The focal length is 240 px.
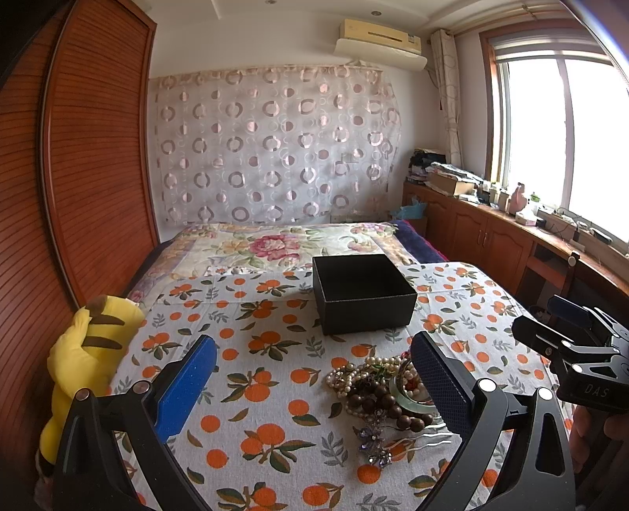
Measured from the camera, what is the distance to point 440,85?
1.57 metres

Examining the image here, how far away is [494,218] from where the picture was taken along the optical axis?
119.5 cm

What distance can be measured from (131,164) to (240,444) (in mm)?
1246

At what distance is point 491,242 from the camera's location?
4.073ft

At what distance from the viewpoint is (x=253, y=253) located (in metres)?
1.18

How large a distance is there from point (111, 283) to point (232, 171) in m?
1.50

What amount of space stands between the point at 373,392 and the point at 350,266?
22.6 centimetres

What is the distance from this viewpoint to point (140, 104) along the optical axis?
30.84 inches

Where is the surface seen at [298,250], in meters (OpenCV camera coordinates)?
(-0.077, -0.087, 1.199)

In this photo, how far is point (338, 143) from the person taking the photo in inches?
77.08

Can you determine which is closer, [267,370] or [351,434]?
[351,434]

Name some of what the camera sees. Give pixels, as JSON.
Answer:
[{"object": "yellow plush toy", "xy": [85, 354]}, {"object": "wooden wardrobe", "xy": [79, 177]}]

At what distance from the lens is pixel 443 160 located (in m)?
1.89

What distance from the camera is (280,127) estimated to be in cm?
182.0

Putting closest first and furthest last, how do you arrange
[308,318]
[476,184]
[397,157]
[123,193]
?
[308,318]
[123,193]
[476,184]
[397,157]

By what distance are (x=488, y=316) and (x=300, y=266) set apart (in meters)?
0.82

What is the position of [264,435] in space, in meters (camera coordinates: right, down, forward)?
(-0.047, 0.159, 0.186)

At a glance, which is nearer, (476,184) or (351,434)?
(351,434)
